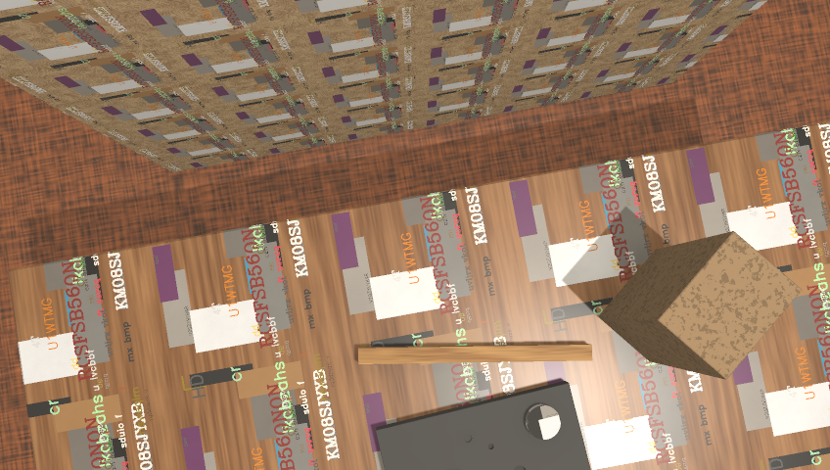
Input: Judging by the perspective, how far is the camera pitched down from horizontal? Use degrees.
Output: Roughly 85 degrees
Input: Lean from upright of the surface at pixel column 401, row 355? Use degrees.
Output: Roughly 90 degrees
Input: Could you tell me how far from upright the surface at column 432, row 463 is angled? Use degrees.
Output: Roughly 90 degrees
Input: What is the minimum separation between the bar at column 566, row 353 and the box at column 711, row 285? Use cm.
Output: Roughly 2.8 centimetres
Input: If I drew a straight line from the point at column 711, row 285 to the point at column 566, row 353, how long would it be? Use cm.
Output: Roughly 22.0 centimetres
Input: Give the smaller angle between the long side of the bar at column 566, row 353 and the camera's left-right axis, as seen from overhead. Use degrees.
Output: Roughly 1 degree
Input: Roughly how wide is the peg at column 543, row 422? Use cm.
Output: Roughly 3.3 centimetres
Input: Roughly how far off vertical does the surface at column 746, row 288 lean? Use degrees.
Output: Roughly 90 degrees
